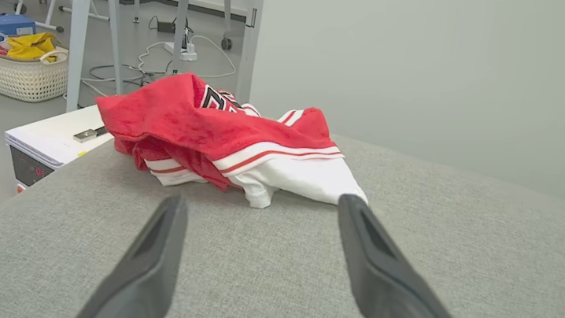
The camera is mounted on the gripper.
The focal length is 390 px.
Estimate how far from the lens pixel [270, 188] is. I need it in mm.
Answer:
346 millimeters
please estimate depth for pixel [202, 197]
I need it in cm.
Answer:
34.0 centimeters
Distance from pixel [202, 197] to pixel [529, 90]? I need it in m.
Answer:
0.589 meters
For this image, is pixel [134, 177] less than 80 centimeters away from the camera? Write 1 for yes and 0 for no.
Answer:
1
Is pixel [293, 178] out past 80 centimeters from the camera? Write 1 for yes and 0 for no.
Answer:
0
